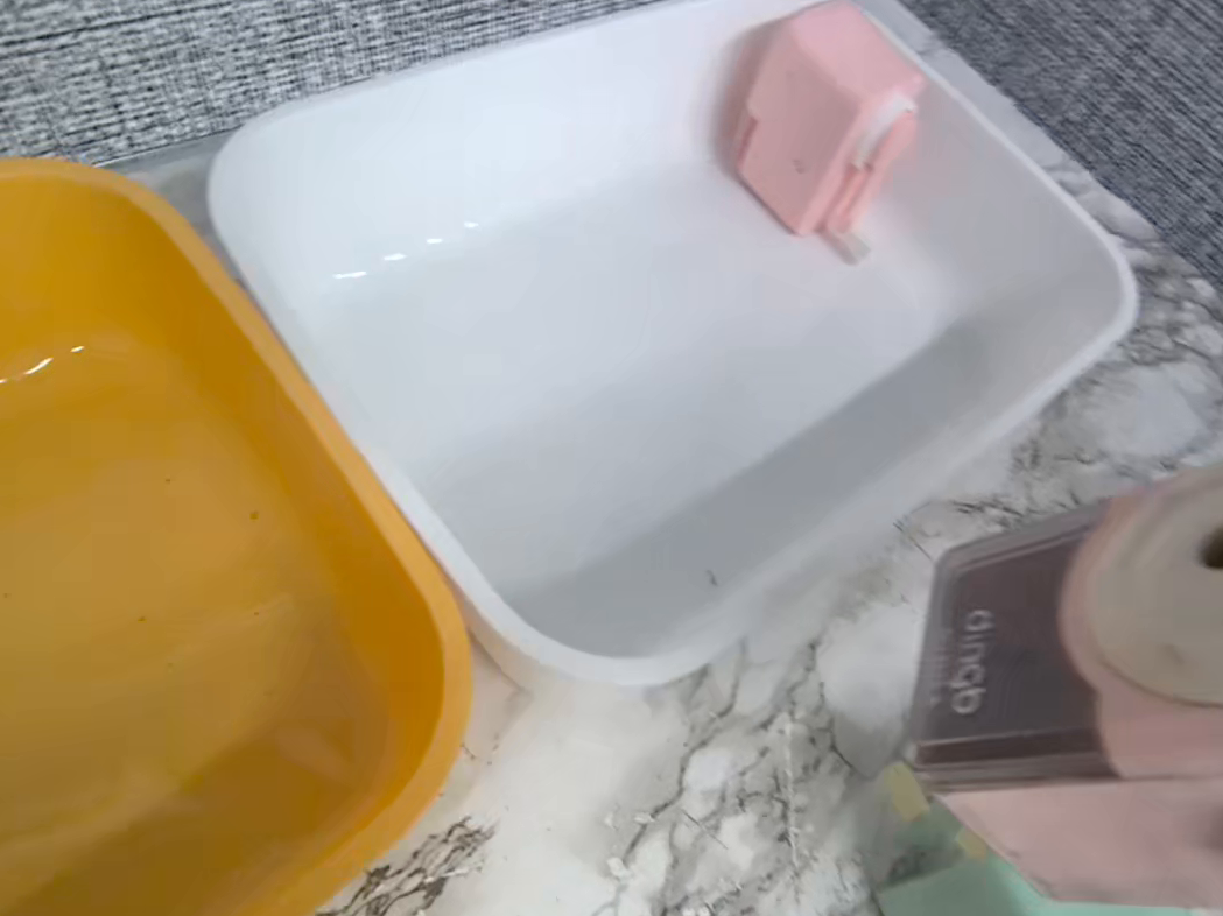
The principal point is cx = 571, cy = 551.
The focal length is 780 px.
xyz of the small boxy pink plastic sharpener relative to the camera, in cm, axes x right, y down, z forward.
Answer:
(10.6, -20.0, 36.3)
